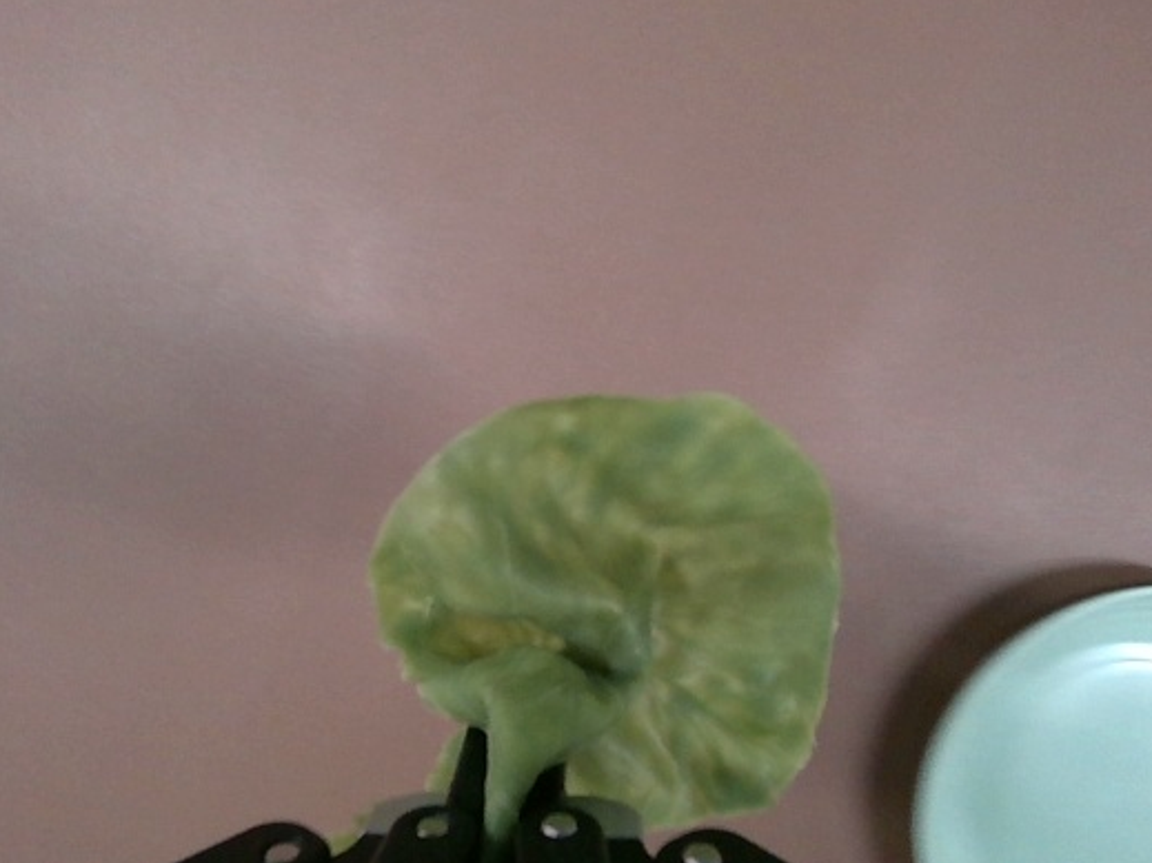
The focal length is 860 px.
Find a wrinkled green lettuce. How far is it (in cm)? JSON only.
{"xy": [604, 573], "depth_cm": 15.9}
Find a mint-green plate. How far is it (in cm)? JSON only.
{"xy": [1093, 813], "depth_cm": 36.4}
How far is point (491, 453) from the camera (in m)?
0.167
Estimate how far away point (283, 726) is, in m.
0.376
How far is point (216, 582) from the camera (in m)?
0.370
